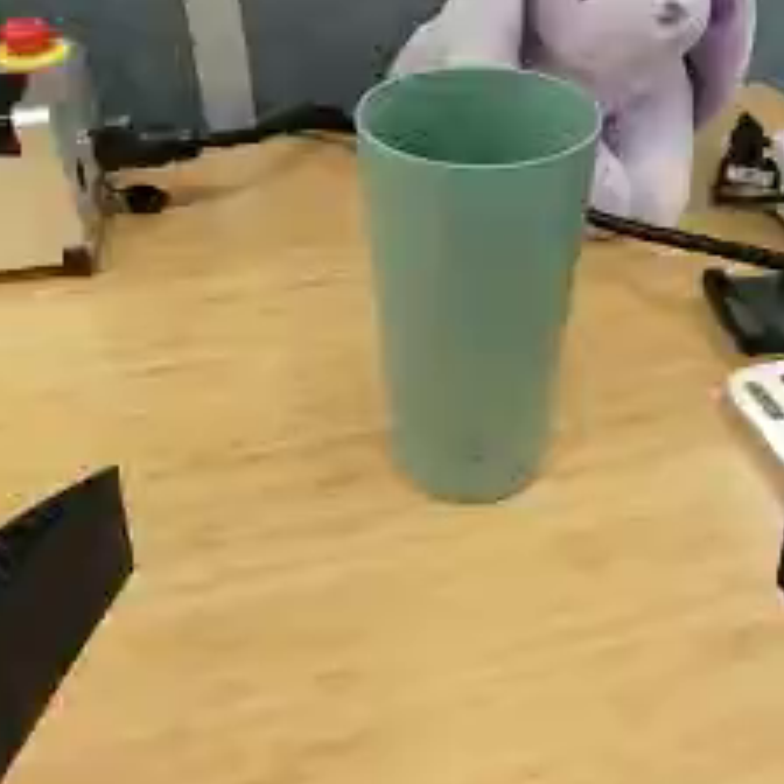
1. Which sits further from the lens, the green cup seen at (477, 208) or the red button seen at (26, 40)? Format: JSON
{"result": "red button"}
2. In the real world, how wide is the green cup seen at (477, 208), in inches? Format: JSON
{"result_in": 2.8}
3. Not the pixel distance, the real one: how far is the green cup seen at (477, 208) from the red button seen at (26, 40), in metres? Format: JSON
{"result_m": 0.381}
